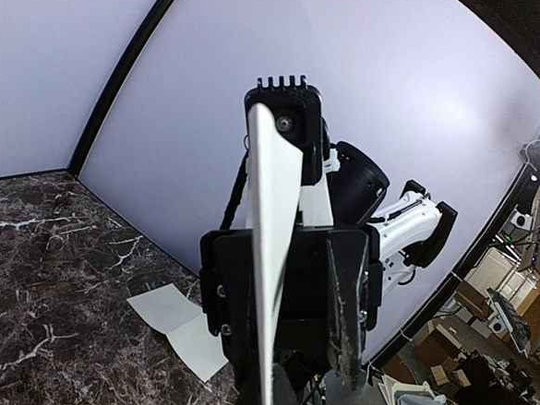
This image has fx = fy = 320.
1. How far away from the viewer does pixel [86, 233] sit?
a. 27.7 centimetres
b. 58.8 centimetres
b
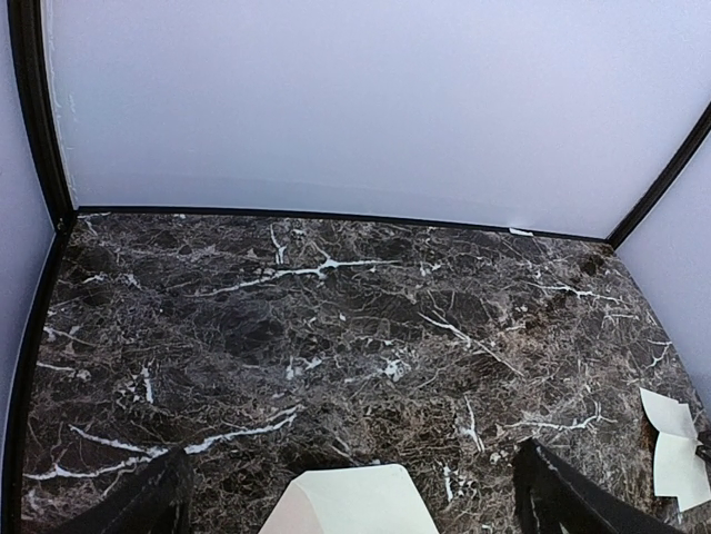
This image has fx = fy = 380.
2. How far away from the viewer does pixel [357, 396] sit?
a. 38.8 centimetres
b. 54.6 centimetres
a
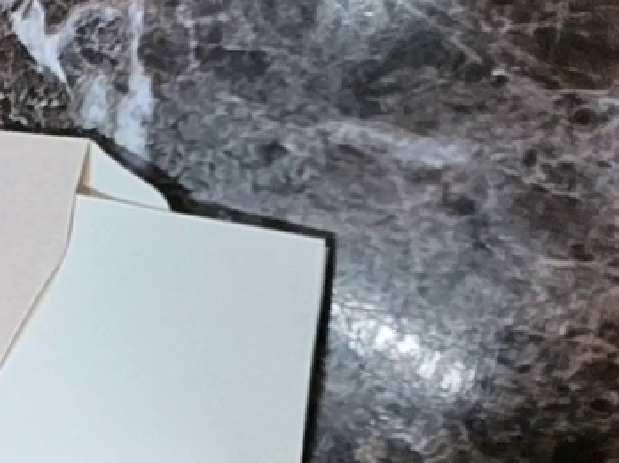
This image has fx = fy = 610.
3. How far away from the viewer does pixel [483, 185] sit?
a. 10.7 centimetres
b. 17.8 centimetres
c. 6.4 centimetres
c
